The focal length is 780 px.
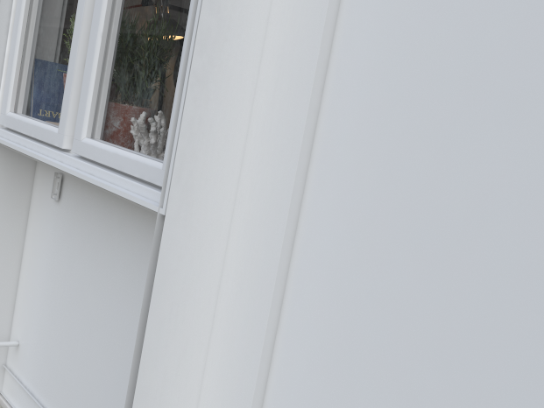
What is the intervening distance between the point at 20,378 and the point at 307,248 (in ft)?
4.39

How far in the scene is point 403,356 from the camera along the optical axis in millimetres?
1165

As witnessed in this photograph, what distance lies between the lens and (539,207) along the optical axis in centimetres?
100

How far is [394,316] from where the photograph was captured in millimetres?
1185

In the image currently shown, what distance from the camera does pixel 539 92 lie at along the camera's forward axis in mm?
1017

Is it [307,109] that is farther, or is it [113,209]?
[113,209]

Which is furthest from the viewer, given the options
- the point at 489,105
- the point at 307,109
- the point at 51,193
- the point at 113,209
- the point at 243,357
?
the point at 51,193

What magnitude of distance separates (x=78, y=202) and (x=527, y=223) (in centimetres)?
138

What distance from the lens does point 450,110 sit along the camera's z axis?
1.13 m

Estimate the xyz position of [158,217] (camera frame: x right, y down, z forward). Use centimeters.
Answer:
(-21, 2, 142)

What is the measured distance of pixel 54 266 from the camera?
7.17 ft

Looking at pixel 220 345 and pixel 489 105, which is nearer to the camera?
pixel 489 105

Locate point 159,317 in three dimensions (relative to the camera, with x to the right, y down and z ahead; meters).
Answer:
(-0.21, 0.21, 1.44)

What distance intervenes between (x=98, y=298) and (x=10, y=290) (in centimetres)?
56

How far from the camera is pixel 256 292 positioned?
1414 millimetres

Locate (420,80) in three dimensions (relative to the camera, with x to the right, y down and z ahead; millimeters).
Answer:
(226, -187, 1178)

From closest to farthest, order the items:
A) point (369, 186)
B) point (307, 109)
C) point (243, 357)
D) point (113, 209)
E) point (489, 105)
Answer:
1. point (489, 105)
2. point (369, 186)
3. point (307, 109)
4. point (243, 357)
5. point (113, 209)

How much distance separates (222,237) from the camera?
1.49 meters

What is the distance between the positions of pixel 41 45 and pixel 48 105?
188mm

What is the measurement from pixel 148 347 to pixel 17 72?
1.09m

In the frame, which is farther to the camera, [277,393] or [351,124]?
[277,393]

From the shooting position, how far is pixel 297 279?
1.37m

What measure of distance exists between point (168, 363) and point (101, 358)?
1.69ft
